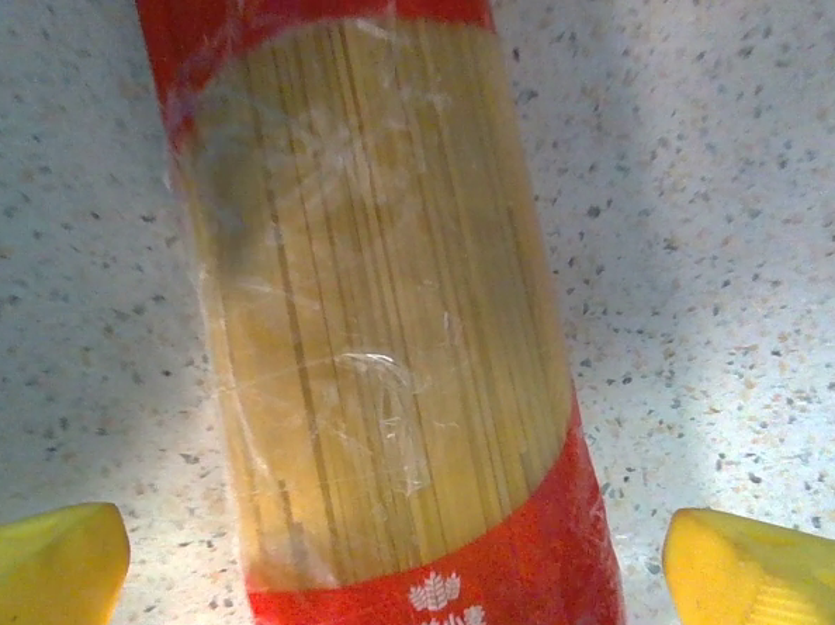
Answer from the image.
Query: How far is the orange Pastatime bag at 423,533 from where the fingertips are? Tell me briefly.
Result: The distance separating the orange Pastatime bag at 423,533 from the fingertips is 1.7 cm.
